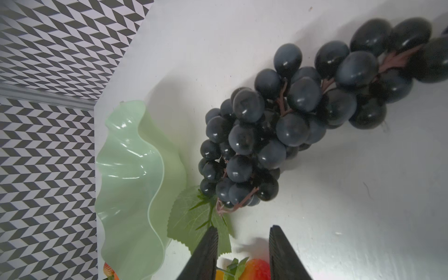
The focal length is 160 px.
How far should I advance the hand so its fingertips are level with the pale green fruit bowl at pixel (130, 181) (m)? 0.156 m
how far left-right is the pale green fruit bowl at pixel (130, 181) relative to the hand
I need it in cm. Left by 17.7 cm
